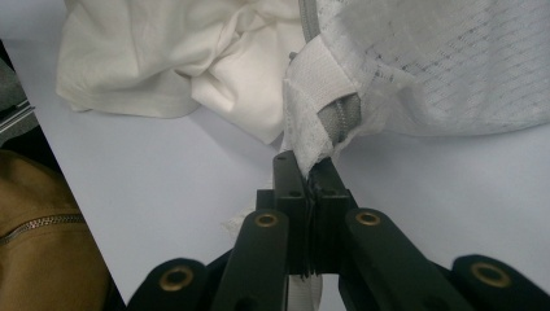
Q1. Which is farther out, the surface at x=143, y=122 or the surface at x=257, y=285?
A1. surface at x=143, y=122

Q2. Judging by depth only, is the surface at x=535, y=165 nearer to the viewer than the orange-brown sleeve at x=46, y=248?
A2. Yes

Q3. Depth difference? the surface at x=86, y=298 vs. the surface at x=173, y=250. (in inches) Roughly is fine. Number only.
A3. 2

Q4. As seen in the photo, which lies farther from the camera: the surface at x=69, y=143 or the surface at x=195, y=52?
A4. surface at x=69, y=143

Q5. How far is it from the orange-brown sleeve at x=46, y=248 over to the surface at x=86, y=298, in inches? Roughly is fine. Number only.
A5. 2

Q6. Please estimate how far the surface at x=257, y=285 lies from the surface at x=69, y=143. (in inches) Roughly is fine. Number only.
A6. 9

